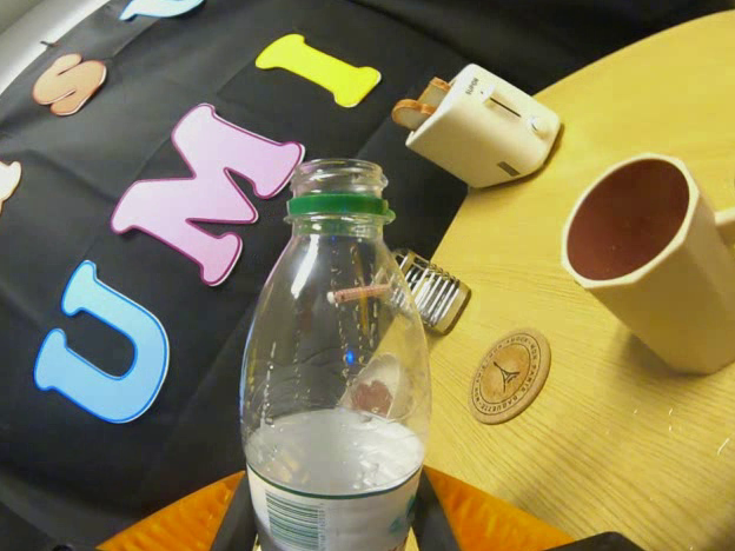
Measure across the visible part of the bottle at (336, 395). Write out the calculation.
Real span ≈ 5.6 cm
Edges: (240, 395), (429, 395)
Apparent span = 429 - 240 = 189 px
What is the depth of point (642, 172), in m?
0.12
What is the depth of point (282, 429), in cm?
10.3
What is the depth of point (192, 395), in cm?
68.2
